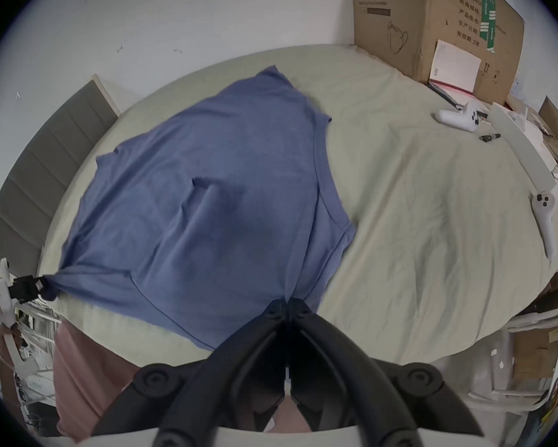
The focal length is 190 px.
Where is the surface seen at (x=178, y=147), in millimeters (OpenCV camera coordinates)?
(-197, -148, 318)

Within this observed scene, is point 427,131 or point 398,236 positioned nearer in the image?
point 398,236

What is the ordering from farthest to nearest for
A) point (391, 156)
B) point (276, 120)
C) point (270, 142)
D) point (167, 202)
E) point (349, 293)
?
point (276, 120), point (270, 142), point (167, 202), point (391, 156), point (349, 293)

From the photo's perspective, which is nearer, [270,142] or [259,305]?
[259,305]

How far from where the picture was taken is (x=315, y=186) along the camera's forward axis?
21.1 centimetres

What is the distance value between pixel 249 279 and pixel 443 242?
210mm

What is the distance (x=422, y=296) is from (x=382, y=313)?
0.04 metres

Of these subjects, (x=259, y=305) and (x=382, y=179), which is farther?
(x=382, y=179)

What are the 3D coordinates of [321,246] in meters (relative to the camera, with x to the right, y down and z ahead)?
(0.040, 0.022, 0.176)

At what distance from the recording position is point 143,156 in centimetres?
32.0

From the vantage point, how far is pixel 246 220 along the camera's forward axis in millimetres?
208

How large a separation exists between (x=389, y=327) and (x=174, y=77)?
1319 millimetres

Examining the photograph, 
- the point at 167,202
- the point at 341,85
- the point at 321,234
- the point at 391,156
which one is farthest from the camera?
the point at 341,85

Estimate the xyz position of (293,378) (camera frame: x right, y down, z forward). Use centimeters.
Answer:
(0.7, 8.7, 8.4)

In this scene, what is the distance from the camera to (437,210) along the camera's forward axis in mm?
169

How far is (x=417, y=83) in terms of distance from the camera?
337mm

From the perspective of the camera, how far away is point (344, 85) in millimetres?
335

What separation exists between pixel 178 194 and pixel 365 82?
1.529ft

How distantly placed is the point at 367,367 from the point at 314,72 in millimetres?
580

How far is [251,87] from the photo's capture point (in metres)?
0.34

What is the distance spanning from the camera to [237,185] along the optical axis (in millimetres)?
230

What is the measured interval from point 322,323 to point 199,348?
0.486ft

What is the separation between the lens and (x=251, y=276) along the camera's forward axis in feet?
0.59
